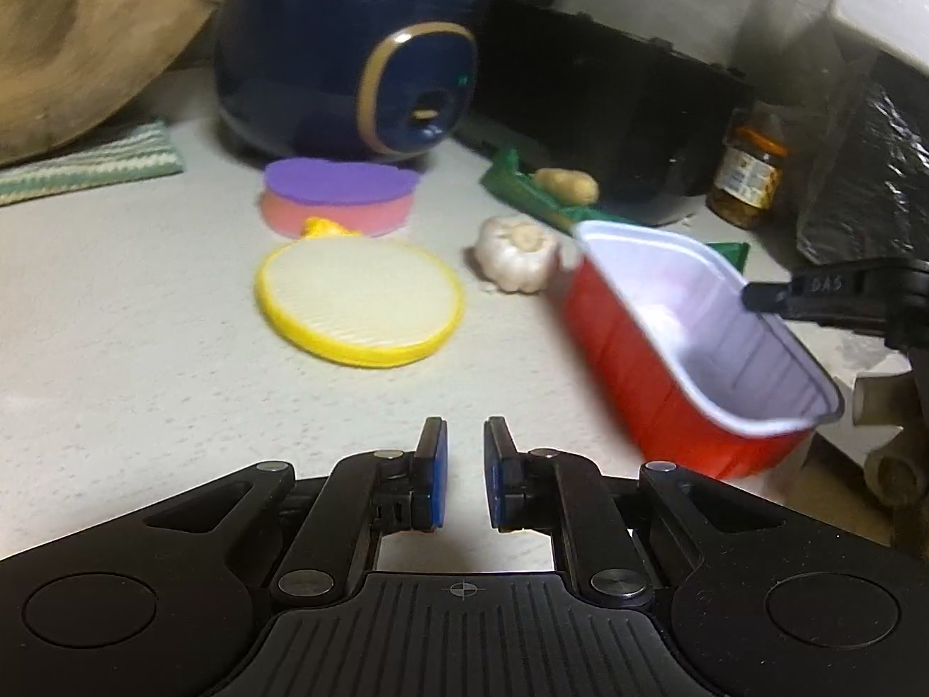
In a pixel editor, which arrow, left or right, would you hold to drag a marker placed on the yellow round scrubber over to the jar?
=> right
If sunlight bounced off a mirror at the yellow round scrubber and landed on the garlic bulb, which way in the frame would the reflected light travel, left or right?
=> right
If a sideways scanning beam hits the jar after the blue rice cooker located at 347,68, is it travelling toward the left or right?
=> right
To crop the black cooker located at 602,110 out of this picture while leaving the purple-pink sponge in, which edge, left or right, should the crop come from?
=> right
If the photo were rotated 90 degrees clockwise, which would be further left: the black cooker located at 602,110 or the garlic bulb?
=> the garlic bulb
